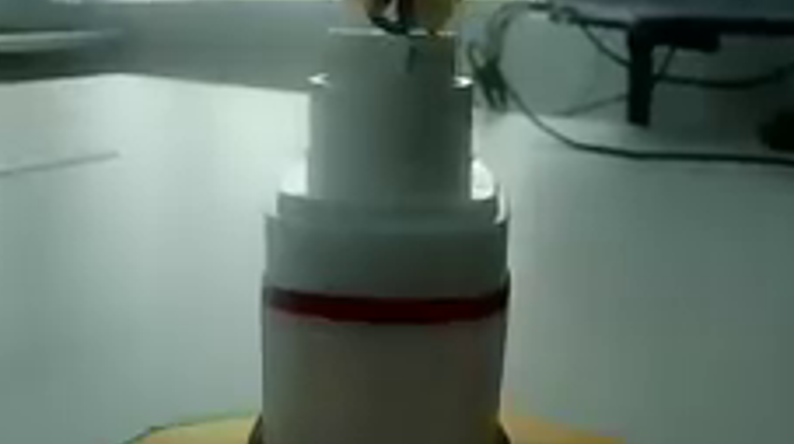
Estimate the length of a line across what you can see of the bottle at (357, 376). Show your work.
Real span ~ 2.8 cm
Edges: (265, 374), (499, 381)
Apparent span = sqrt((499 - 265)**2 + (381 - 374)**2) = 234 px
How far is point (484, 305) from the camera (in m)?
0.082
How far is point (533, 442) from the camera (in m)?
0.095
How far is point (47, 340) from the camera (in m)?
0.241
